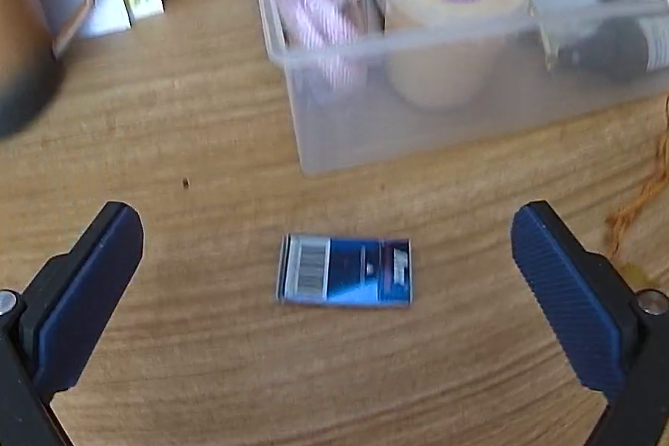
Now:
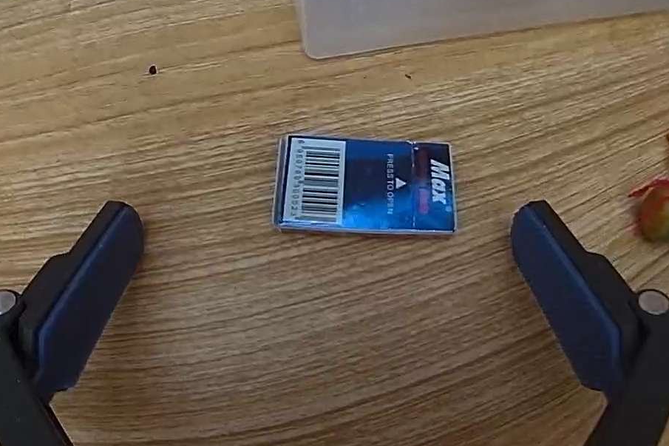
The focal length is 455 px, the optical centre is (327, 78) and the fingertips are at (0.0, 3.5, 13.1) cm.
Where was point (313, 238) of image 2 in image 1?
[306, 308]
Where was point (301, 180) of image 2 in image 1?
[298, 267]
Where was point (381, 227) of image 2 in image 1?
[355, 301]
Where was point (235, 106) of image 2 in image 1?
[249, 213]
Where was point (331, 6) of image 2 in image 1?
[321, 132]
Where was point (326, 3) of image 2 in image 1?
[317, 130]
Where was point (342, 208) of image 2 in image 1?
[327, 287]
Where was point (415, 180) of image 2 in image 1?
[381, 269]
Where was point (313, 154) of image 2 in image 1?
[306, 249]
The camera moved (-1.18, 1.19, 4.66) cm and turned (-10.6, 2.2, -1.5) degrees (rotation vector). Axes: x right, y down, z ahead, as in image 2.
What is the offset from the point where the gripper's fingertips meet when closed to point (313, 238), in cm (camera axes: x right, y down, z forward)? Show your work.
Match in image 1: (306, 308)
Lens distortion: too large to triangulate
Depth by eye ≈ 11.5 cm
Right of the camera ≈ -0.4 cm
Down from the camera ≈ 4.2 cm
Offset = (right, down, depth) − fingertips = (-0.4, 4.2, 11.5) − (0.0, 3.5, 13.1) = (-0.4, 0.7, -1.6) cm
Is that point where the fingertips would close? yes
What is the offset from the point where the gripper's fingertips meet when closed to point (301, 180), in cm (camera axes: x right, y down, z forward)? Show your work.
Match in image 1: (298, 267)
Lens distortion: too large to triangulate
Depth by eye ≈ 11.7 cm
Right of the camera = (x − centre x) × depth ÷ focal length = (301 − 327) × 11.7 ÷ 455 = -0.7 cm
Down from the camera = (y − centre y) × depth ÷ focal length = (180 − 78) × 11.7 ÷ 455 = 2.6 cm
Offset = (right, down, depth) − fingertips = (-0.7, 2.6, 11.7) − (0.0, 3.5, 13.1) = (-0.7, -0.9, -1.4) cm
Is that point where the fingertips would close? maybe
